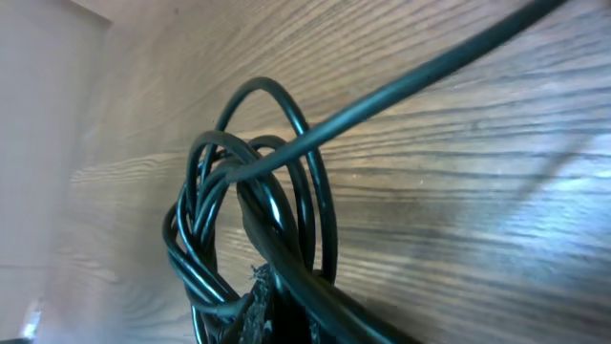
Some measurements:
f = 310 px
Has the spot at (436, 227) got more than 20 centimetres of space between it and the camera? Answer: no
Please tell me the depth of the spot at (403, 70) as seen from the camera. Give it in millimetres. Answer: 177 millimetres
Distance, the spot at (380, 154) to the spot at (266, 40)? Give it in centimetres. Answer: 16.8 centimetres
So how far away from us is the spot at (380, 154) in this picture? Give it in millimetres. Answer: 176 millimetres
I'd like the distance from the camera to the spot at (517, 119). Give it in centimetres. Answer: 13.3 centimetres
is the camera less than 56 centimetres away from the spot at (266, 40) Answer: yes
